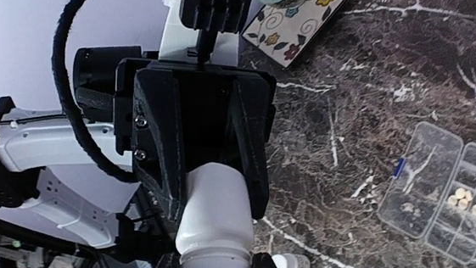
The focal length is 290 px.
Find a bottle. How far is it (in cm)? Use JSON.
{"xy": [215, 239], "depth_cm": 9.2}
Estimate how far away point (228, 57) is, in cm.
18.5
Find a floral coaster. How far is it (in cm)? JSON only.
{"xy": [282, 31], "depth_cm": 58.4}
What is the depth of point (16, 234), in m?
0.615
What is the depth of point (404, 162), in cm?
31.4
